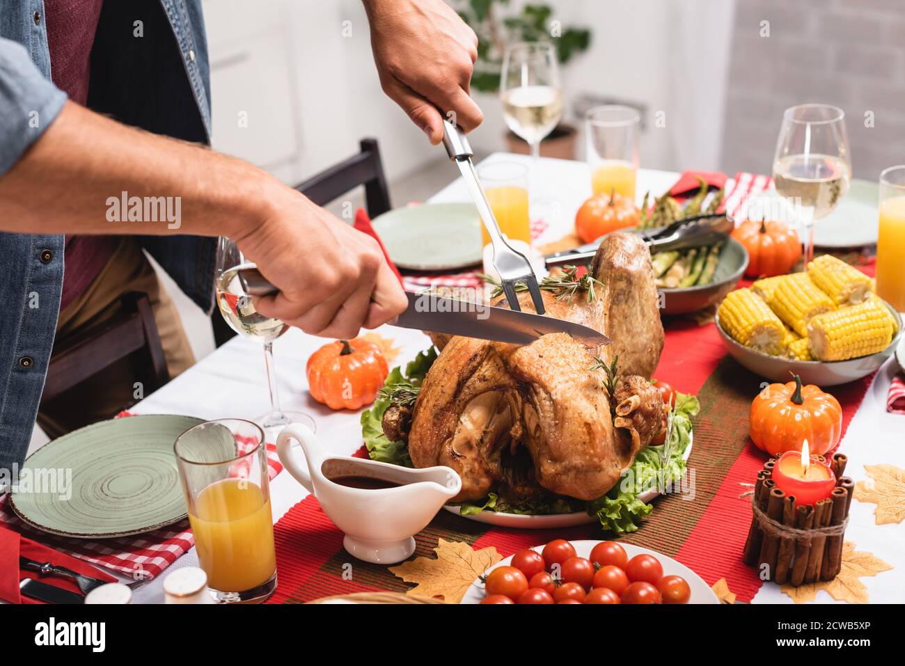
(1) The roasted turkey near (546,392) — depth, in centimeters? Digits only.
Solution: 119
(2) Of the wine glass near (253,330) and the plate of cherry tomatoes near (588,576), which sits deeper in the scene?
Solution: wine glass
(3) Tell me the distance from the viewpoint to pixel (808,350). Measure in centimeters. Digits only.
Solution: 138
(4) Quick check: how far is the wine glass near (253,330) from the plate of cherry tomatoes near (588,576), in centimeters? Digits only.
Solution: 42
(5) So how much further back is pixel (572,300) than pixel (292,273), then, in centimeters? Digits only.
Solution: 19
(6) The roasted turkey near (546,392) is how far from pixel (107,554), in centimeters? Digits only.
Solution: 40
